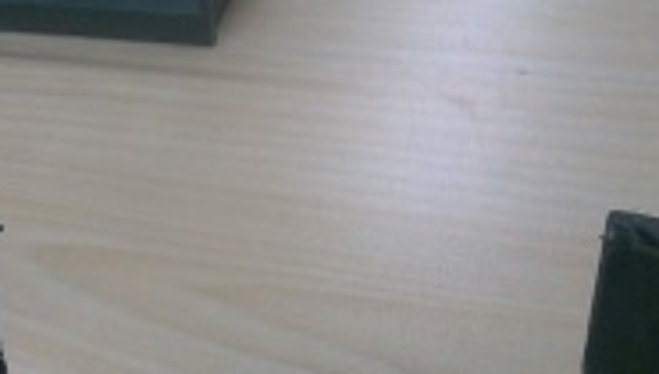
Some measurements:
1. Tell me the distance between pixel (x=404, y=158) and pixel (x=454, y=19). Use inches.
3.4 inches
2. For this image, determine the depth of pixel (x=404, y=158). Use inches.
9.0 inches
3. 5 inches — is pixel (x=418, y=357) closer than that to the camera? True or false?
false
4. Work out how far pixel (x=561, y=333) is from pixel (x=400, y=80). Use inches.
4.4 inches
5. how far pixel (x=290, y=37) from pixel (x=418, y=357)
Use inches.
6.0 inches
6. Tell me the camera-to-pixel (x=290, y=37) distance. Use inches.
11.3 inches
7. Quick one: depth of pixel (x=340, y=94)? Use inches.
10.1 inches
